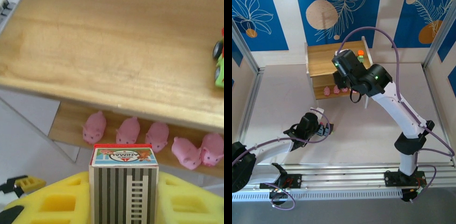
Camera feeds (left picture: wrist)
The point at (x=93, y=111) appears at a camera distance of 348 millimeters.
From the lens, the shelf at (x=111, y=49) is about 179 millimeters away.
Seen from the camera, the striped-top truck at (x=123, y=177) lies at a depth of 76 millimeters.
The point at (x=3, y=186) sits 317 millimeters from the camera.
In this image, the depth of the point at (x=72, y=172) is roughly 469 millimeters.
In this image, the depth of the point at (x=100, y=211) is roughly 78 millimeters.
Straight-line distance, the shelf at (x=111, y=49) to the striped-top truck at (x=123, y=177): 129 millimeters.
The point at (x=157, y=155) has a depth from the camera of 312 millimeters.
